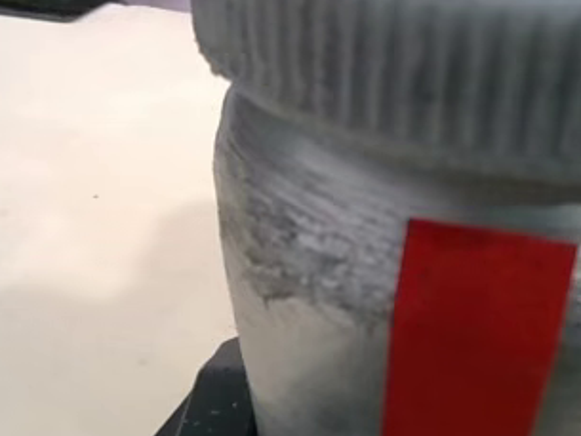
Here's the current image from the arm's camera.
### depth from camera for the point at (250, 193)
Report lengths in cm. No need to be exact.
6

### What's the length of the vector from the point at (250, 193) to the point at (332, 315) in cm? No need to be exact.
1

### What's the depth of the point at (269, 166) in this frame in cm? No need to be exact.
6

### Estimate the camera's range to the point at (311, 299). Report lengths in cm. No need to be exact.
6

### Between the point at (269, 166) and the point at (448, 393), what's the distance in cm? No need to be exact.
2

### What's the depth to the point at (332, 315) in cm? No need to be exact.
5

